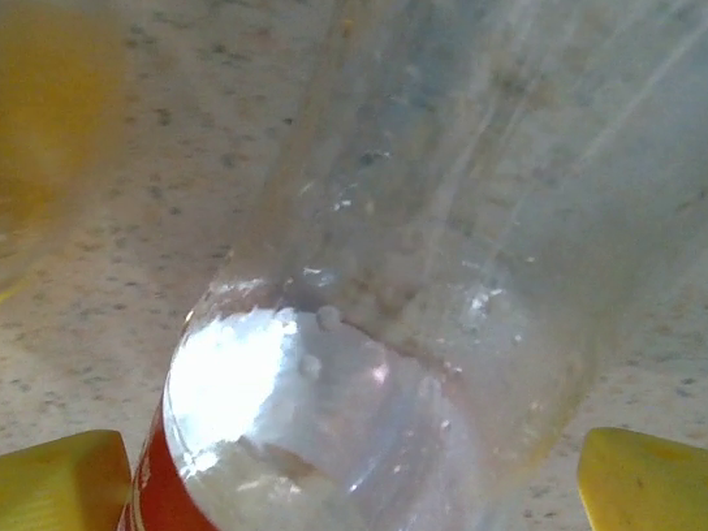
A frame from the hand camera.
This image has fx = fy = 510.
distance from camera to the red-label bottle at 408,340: 0.117 m
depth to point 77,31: 0.104 m
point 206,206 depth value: 0.117 m
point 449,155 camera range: 0.101 m
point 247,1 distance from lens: 0.098 m
